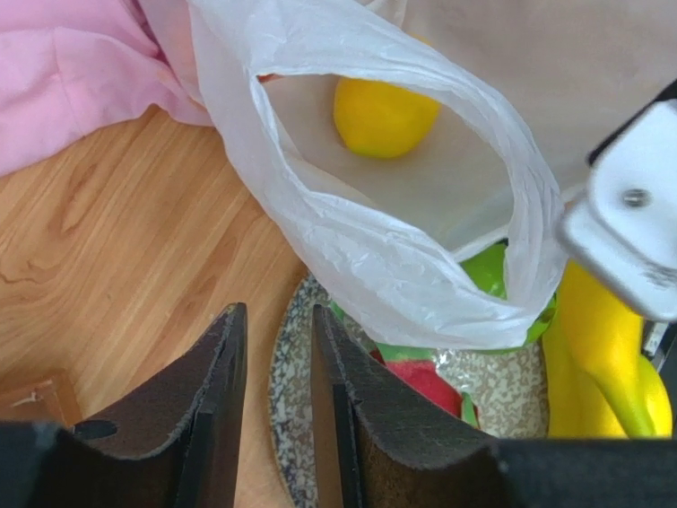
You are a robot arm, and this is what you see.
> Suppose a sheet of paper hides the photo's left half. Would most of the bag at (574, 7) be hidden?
no
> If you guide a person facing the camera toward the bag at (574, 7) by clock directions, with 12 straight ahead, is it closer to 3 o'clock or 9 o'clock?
9 o'clock
